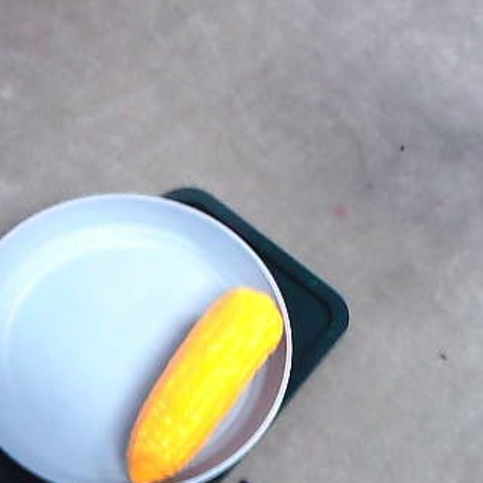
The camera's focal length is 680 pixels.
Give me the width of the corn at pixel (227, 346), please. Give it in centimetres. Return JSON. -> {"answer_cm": 4.6}
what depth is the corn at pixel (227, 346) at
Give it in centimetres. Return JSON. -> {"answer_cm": 41.7}
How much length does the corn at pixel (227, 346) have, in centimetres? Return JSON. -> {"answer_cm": 14.1}
